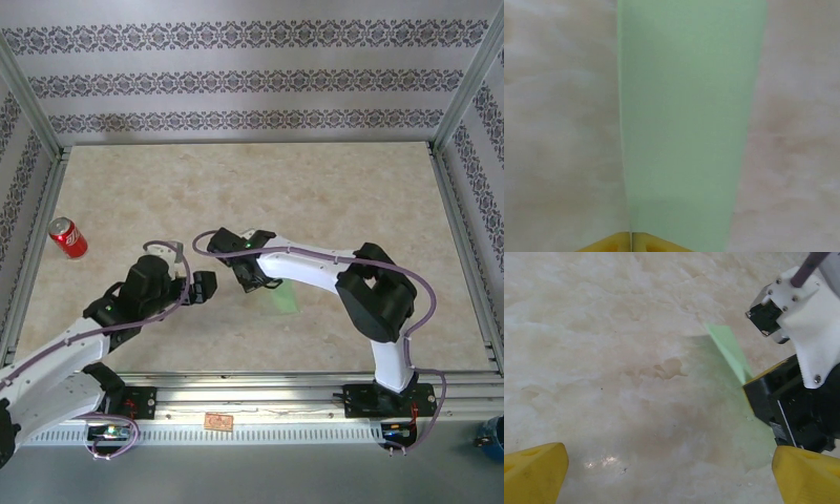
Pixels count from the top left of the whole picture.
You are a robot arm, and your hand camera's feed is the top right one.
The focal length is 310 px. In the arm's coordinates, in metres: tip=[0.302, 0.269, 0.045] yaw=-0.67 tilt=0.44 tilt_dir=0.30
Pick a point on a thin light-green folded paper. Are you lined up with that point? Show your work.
Thin light-green folded paper: pixel (687, 98)
Where the gripper would land: (607, 206)
Gap right in the picture ≈ 0.037 m
Gap up in the picture ≈ 0.047 m
Picture right, in the arm's axes = (cos(yaw), sin(yaw)) = (cos(-0.67), sin(-0.67)) = (0.784, -0.621)
Picture up, in the arm's axes = (-sin(yaw), cos(yaw)) = (0.621, 0.784)
Move = gap right × picture right + gap up × picture up = 0.037 × (0.784, -0.621) + 0.047 × (0.621, 0.784) = (0.058, 0.014) m
New position = tip + move = (0.302, 0.269) + (0.058, 0.014) = (0.360, 0.283) m
Distance to move = √(0.058² + 0.014²) = 0.060 m
Lined up (within 0.02 m)? 0.060 ≥ 0.02, so no
